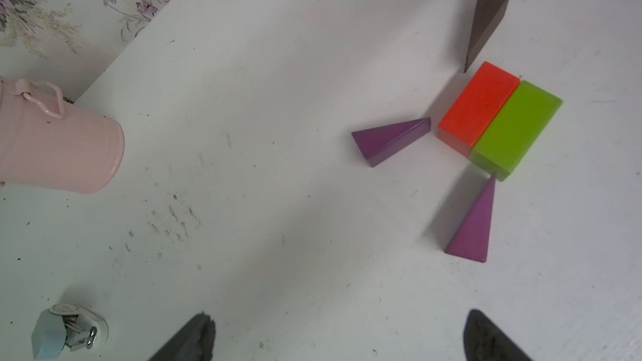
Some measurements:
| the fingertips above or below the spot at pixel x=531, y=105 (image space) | Below. |
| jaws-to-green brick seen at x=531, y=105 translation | 135 mm to the right, 24 mm up, 139 mm forward. |
